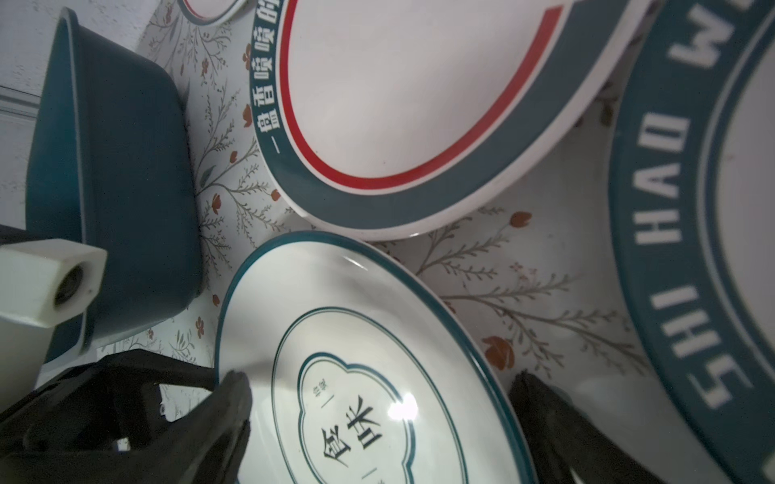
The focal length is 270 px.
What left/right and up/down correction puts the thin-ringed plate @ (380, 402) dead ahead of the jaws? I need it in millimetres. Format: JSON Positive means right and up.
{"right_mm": -1, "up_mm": -28}
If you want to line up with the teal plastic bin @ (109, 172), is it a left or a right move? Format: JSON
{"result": "left"}
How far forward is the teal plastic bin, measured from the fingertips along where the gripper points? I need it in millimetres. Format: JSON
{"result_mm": 118}
